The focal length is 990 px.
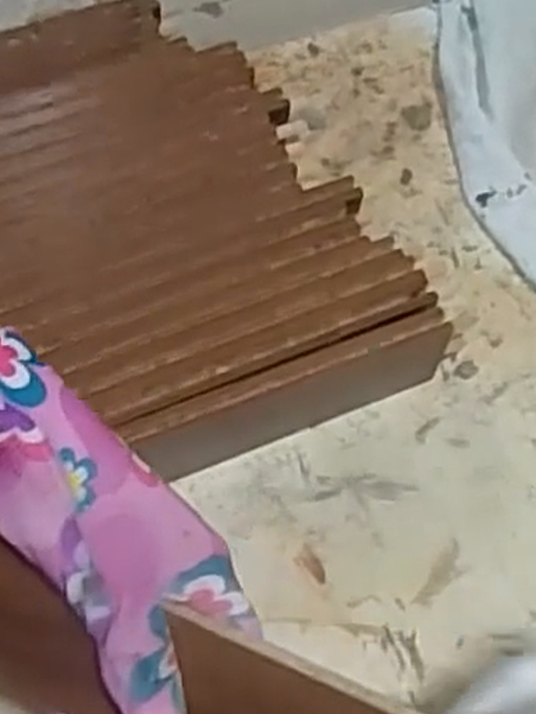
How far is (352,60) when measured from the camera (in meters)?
0.67

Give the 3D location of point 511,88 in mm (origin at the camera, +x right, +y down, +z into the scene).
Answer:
(159, -176, 662)

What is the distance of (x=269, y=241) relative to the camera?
1.717 ft

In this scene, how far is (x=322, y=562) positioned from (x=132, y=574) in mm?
176

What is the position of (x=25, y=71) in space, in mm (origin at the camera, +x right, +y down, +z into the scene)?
(-144, -169, 579)

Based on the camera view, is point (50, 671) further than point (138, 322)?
No

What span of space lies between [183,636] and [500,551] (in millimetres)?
220

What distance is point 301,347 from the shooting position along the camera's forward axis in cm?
49.1

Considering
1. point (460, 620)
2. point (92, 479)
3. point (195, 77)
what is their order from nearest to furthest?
point (92, 479) → point (460, 620) → point (195, 77)

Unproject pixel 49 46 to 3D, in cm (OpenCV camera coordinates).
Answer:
(-13.2, -18.7, 59.0)

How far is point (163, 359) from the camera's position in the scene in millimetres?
478

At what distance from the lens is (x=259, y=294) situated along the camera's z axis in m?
0.50

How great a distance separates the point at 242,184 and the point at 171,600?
275 millimetres

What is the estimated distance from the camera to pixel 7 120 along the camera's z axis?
55.8cm

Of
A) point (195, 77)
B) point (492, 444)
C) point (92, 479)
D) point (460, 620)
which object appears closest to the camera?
point (92, 479)

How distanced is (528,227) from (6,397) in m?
0.37

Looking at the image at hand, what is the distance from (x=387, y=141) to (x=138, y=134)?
17.0cm

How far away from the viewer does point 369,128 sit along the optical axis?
0.64m

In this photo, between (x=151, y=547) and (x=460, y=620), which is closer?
(x=151, y=547)

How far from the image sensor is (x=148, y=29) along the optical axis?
606 millimetres

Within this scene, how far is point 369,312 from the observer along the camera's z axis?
19.93 inches

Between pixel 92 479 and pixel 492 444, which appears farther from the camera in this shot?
pixel 492 444

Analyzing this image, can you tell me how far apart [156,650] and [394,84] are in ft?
1.48
